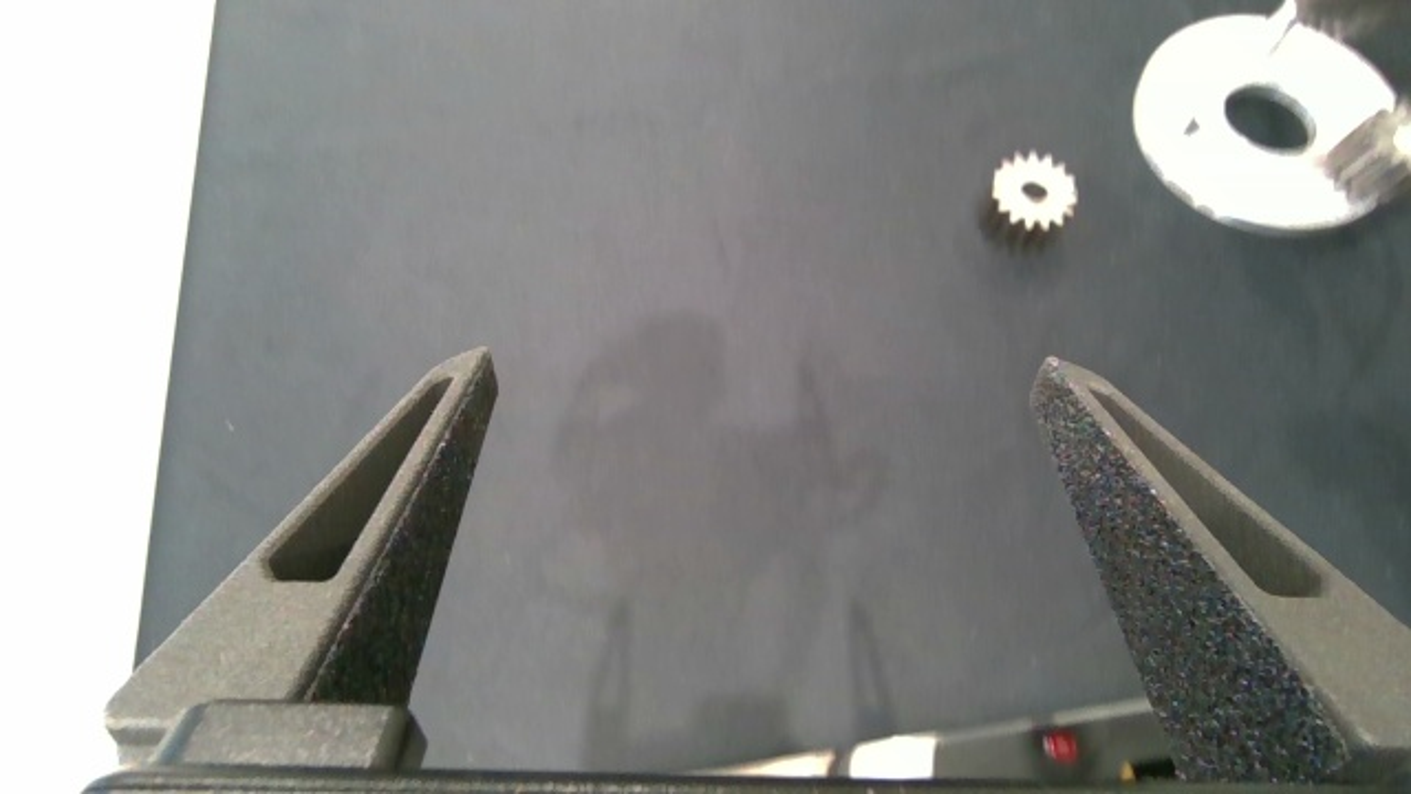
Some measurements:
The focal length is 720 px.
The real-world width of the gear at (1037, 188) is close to 1.6 inches.
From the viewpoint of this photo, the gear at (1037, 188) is 14.5 inches away.
